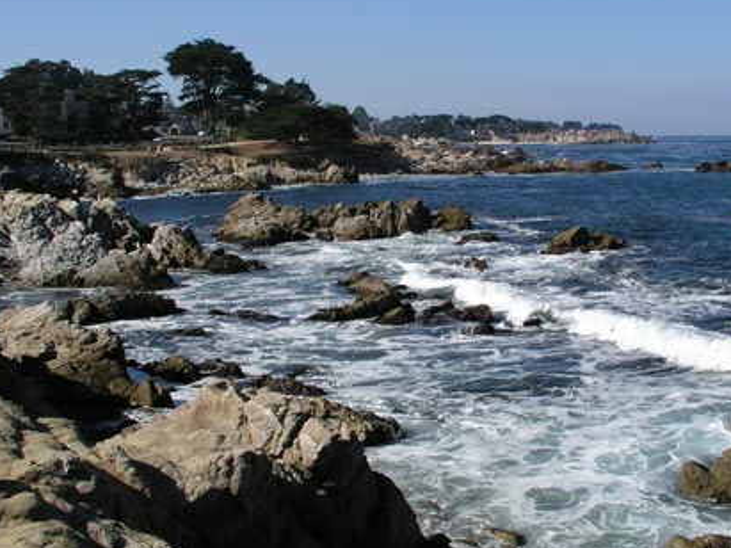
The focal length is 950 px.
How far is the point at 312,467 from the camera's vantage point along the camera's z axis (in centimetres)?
1063

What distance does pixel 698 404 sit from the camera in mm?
17854

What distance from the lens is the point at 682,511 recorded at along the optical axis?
1292cm

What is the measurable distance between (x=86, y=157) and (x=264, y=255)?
42.2m

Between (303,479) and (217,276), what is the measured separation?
2641 centimetres

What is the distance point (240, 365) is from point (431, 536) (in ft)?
34.9

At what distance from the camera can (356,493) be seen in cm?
1085

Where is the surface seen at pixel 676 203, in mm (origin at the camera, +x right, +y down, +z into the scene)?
(20077, -4540, 60503)

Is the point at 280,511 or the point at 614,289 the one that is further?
the point at 614,289

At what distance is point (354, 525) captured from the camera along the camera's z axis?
10.7 meters

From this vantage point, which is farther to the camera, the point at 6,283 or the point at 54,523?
the point at 6,283

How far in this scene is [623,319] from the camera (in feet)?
78.9

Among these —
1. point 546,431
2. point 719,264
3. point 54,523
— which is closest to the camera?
point 54,523

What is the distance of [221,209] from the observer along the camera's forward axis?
2501 inches

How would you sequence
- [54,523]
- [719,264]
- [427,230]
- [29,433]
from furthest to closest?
1. [427,230]
2. [719,264]
3. [29,433]
4. [54,523]

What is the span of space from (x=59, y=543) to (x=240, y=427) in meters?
4.56

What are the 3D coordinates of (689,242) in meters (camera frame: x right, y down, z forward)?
(14.09, -1.36, 40.78)

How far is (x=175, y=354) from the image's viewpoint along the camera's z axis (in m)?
22.7

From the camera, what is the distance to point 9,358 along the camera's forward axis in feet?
56.6

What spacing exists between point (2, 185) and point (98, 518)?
2299 inches

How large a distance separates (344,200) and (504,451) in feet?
175

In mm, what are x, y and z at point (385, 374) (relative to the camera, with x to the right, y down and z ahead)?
(432, 2194, 20817)
